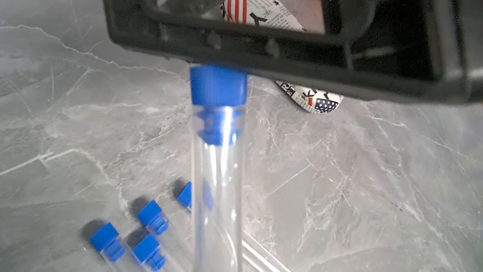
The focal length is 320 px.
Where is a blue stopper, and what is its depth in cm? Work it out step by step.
Pixel: (104, 240)
Endpoints: (98, 230), (121, 255)
Apparent size = √((121 − 98)² + (255 − 230)²) = 34 px
Physical size ≈ 2.1 cm
Distance from the camera = focal length × physical size ÷ apparent size = 320 × 2.1 ÷ 34 = 19.8 cm
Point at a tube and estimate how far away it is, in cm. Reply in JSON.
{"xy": [217, 86], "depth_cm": 8.1}
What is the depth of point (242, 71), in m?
0.078
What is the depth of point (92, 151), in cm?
23.0
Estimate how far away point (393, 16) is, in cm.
5.6
